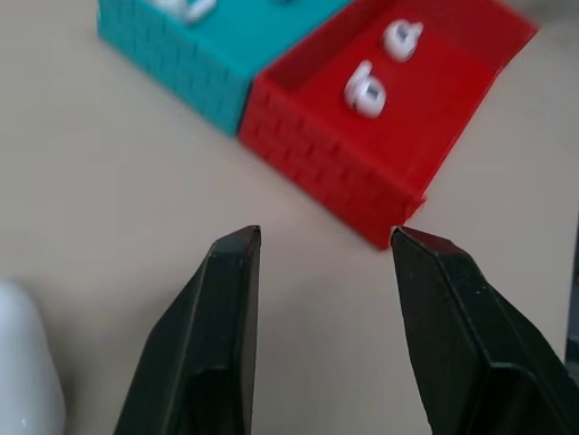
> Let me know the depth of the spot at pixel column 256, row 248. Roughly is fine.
That's 93mm.
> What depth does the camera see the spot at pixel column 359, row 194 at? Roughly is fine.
The spot at pixel column 359, row 194 sits about 154mm away.
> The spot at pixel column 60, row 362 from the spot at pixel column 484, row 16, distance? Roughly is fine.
248mm
